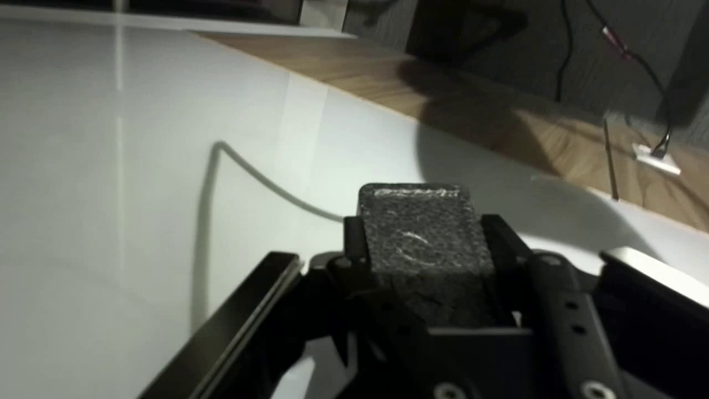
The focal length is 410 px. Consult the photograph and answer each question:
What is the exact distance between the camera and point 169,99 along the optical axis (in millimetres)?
527

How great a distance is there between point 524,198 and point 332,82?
1.498 feet

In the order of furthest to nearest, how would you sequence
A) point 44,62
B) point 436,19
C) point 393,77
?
point 436,19 > point 393,77 > point 44,62

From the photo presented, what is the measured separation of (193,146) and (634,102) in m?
1.387

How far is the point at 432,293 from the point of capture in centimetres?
13.4

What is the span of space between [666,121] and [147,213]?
149.8 cm

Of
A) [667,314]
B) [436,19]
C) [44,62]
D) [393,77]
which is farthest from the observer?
[436,19]

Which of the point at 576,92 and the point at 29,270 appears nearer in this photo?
the point at 29,270

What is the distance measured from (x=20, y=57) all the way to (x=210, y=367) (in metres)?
0.649

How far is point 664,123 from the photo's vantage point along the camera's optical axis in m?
1.267

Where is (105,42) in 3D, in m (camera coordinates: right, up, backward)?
(-0.420, 0.264, -0.687)

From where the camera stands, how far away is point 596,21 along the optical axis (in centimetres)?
125.1

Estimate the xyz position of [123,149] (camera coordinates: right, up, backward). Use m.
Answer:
(-0.218, 0.047, -0.384)

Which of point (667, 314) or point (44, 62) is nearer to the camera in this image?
point (667, 314)

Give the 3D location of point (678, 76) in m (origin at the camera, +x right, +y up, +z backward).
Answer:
(0.971, 0.366, -1.215)

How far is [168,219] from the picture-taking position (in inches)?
12.12

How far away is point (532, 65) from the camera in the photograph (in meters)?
1.356

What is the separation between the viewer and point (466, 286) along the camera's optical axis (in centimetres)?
13.7

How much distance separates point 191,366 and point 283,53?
0.970 metres

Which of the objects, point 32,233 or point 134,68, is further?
point 134,68

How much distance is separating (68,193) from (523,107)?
1.083 m

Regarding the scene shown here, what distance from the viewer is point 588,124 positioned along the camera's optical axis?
112.0 centimetres

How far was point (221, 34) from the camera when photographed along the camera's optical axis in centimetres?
100.3
